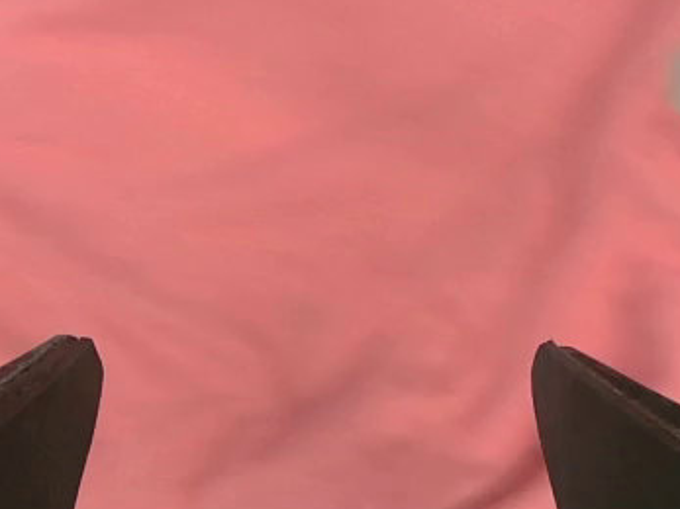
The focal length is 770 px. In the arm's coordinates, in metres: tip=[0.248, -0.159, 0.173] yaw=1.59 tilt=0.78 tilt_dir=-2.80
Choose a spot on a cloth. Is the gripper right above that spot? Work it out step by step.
Cloth: pixel (271, 91)
Going straight down, the gripper lands at: (439, 252)
Gap right in the picture ≈ -0.067 m
Gap up in the picture ≈ 0.062 m
Picture right, in the arm's axes = (cos(yaw), sin(yaw)) = (cos(1.59), sin(1.59)) = (-0.019, 1.000)
Picture up, in the arm's axes = (-sin(yaw), cos(yaw)) = (-1.000, -0.019)
Move = gap right × picture right + gap up × picture up = -0.067 × (-0.019, 1.000) + 0.062 × (-1.000, -0.019) = (-0.061, -0.068) m
Goal = tip + move = (0.248, -0.159) + (-0.061, -0.068) = (0.187, -0.227) m
Distance to move = √((-0.061)² + (-0.068)²) = 0.091 m
Lined up (within 0.02 m)? 0.091 ≥ 0.02, so no
